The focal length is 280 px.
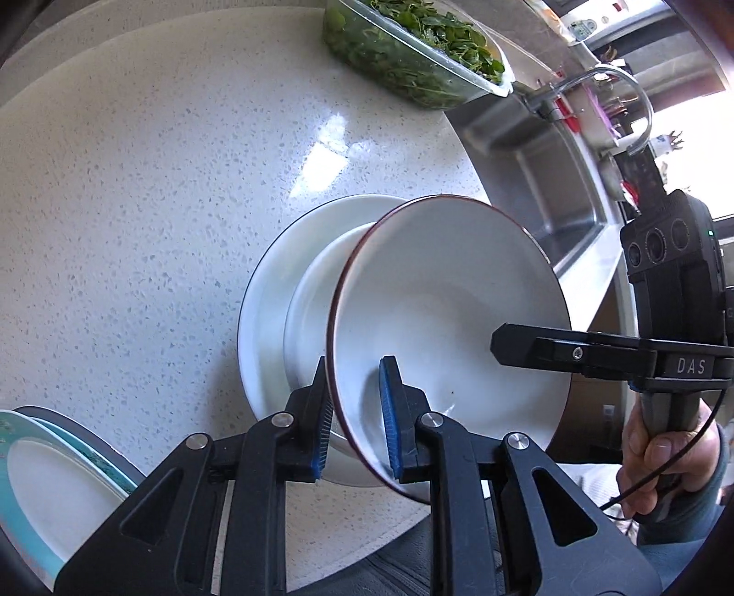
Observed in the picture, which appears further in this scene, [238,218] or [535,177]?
[535,177]

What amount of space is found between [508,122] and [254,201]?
2.397 ft

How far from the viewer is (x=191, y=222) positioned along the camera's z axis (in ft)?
0.580

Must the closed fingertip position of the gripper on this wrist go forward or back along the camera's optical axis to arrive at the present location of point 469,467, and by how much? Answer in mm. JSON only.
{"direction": "back", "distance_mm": 73}

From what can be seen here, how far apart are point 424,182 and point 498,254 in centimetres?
17.6

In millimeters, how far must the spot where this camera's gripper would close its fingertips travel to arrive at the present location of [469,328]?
66

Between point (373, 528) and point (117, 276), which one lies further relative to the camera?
point (373, 528)

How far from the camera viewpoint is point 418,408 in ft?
0.285

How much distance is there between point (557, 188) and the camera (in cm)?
68.9

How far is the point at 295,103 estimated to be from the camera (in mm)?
224

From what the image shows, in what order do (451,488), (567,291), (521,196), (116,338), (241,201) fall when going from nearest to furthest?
(451,488) < (116,338) < (241,201) < (567,291) < (521,196)

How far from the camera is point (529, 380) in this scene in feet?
0.452

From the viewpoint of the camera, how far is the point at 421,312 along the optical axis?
13.6cm

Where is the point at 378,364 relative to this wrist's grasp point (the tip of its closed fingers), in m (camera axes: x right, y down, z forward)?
(0.009, -0.008, -0.007)

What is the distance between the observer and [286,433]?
0.072m

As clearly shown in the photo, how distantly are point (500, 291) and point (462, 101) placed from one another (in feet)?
0.867

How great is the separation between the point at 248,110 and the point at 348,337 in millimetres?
229

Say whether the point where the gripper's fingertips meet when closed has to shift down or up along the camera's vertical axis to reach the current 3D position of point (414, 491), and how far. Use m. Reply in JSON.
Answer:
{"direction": "down", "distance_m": 0.024}

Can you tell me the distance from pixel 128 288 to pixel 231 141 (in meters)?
0.143

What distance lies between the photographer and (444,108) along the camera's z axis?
0.284 metres

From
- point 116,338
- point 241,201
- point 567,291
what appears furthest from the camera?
point 567,291

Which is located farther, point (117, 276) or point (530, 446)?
point (117, 276)

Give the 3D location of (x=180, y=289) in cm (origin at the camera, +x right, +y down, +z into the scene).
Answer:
(-12.3, -0.9, 16.9)

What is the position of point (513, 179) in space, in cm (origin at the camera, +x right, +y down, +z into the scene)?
(46.8, -37.0, 70.7)

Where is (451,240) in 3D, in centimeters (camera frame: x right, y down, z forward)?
(4.6, -3.0, 13.2)

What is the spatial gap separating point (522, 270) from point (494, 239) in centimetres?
2.7

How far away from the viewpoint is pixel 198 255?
0.178 meters
